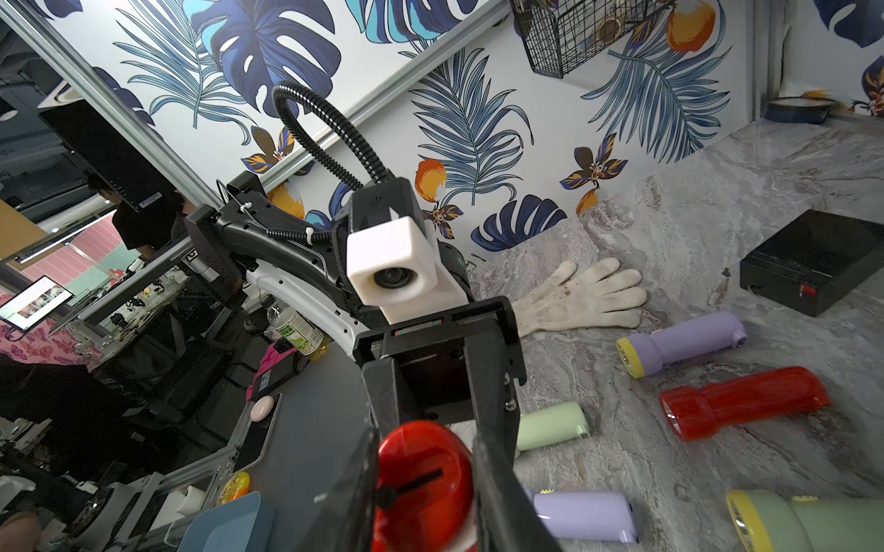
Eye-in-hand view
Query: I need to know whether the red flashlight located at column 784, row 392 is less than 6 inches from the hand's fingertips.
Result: no
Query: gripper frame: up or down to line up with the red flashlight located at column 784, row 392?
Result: down
